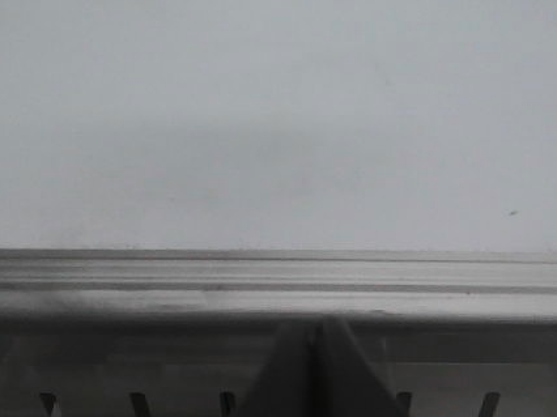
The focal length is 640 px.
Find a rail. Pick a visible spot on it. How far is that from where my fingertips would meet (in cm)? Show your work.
Where the fingertips would meet: pixel (321, 369), depth ~ 11.7 cm
Rail: pixel (313, 275), depth ~ 19.5 cm
Ahead = object depth - fingertip depth = 19.5 - 11.7 = 7.8 cm
Right of the fingertips ~ -0.2 cm
Down from the fingertips ~ -0.7 cm
Distance = sqrt(ahead**2 + right**2 + down**2) = sqrt(7.8**2 + (-0.2)**2 + (-0.7)**2) = 7.8 cm
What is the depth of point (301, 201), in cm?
19.6
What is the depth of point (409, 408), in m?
0.278
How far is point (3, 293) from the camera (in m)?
0.200
